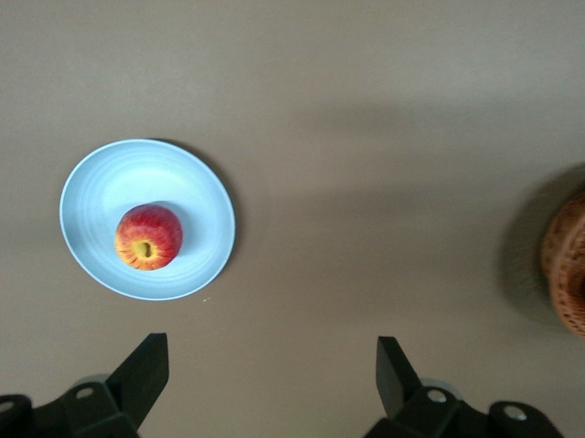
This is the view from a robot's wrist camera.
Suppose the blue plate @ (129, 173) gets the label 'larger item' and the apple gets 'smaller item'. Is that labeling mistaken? no
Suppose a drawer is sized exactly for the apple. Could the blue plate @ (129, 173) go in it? no
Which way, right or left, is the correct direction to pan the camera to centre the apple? left
